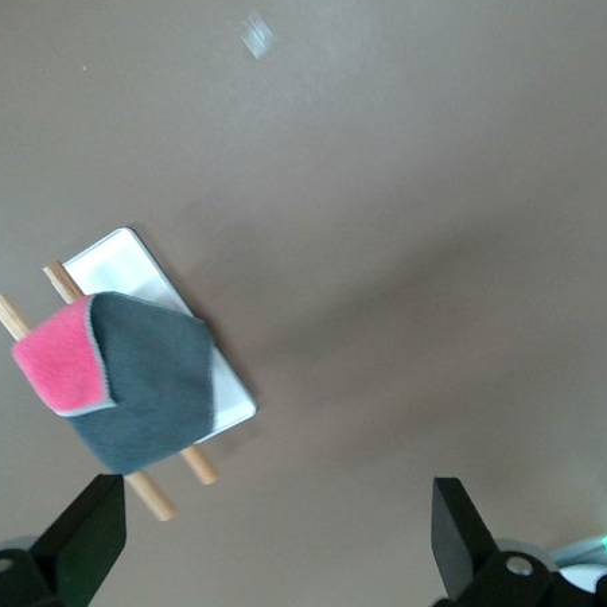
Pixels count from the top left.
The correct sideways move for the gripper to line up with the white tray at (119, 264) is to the left.
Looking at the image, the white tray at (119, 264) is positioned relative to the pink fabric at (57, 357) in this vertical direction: up.
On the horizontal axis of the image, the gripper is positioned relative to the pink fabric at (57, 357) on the right.
